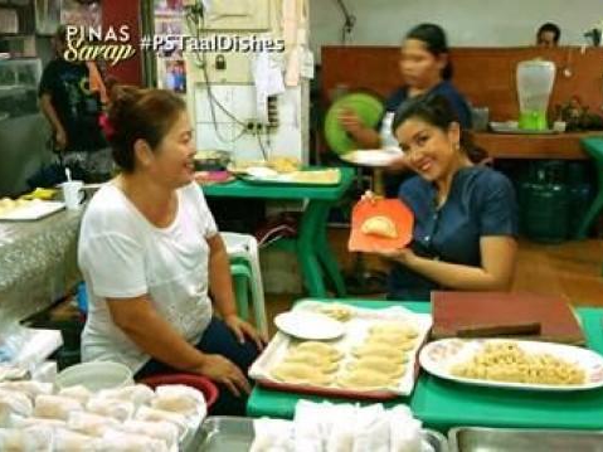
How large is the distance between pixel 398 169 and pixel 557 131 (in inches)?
96.1

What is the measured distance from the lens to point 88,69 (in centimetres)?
449

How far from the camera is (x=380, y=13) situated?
21.2 feet

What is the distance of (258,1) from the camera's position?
394cm

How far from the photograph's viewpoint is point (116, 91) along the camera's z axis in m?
2.03

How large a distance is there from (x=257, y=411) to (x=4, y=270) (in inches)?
50.8

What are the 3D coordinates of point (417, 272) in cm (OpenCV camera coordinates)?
(34, 14, 208)

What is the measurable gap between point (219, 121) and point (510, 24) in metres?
3.48

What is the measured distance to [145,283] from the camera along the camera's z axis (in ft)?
6.23

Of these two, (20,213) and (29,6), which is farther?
(29,6)

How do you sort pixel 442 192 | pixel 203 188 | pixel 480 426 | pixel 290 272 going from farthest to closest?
pixel 290 272 > pixel 203 188 > pixel 442 192 > pixel 480 426

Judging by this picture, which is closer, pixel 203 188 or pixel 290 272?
pixel 203 188

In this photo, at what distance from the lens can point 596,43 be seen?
19.6 ft

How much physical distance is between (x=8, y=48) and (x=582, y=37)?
4.95 meters

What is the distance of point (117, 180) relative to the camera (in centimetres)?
199

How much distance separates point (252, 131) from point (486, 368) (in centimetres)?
295

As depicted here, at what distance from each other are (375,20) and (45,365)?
5.47m

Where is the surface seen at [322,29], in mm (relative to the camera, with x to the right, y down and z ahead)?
(200, -1829, 6584)

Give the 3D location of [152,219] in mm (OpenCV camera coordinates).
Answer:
(-410, -17, 1978)

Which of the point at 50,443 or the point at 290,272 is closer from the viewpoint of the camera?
the point at 50,443

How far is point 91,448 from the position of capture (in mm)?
1013

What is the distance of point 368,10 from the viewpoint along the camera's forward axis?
21.3ft

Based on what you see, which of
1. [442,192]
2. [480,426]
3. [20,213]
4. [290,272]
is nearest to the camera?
[480,426]
